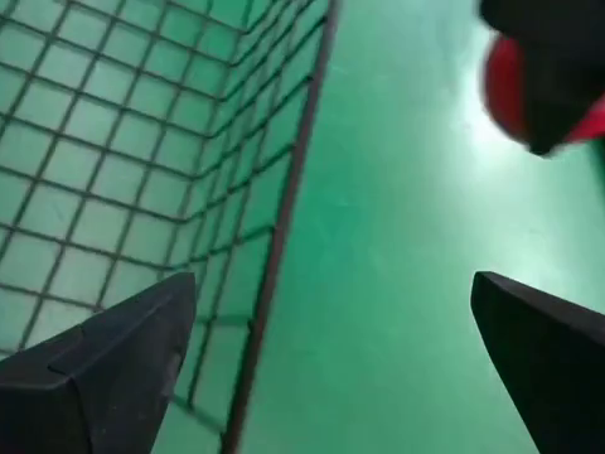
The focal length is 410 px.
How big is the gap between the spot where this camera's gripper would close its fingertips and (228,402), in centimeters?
14.5

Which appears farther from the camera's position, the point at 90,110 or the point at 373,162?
the point at 373,162

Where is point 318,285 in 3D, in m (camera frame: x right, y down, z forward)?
(0.010, 0.037, 0.258)

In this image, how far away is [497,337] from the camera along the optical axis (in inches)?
3.78

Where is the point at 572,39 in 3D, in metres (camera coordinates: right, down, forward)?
(0.071, -0.049, 0.106)

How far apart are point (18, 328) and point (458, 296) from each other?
26.6 cm

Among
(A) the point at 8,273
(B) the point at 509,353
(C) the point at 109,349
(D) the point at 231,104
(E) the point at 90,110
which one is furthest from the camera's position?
(D) the point at 231,104

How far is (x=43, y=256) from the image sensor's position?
0.212 meters

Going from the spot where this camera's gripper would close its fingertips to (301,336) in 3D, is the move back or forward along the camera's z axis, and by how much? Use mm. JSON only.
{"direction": "forward", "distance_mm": 137}

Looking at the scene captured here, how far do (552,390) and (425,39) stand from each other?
1.109 ft

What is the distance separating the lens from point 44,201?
0.219 m

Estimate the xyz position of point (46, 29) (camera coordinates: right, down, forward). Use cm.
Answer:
(-15.2, -11.7, 24.4)

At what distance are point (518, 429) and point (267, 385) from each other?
0.182m

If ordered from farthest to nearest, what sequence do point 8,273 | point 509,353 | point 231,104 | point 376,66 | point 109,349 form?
point 376,66 > point 231,104 > point 8,273 > point 509,353 > point 109,349

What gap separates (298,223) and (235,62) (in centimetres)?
12.0

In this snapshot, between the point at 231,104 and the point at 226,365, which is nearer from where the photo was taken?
the point at 226,365

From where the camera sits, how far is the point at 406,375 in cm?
26.2

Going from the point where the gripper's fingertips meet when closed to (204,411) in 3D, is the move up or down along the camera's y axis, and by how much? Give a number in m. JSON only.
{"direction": "down", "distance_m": 0.079}

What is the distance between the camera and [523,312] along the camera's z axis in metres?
0.086

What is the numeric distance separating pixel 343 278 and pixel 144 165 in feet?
0.458

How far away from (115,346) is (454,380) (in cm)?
25.7

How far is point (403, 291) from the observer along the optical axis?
27.7cm

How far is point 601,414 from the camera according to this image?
67mm

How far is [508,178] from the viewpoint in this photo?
0.340m

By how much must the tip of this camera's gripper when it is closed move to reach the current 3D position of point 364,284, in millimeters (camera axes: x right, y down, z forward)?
(29, 19, 160)

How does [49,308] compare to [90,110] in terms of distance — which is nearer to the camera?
[49,308]

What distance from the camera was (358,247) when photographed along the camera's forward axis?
275 mm
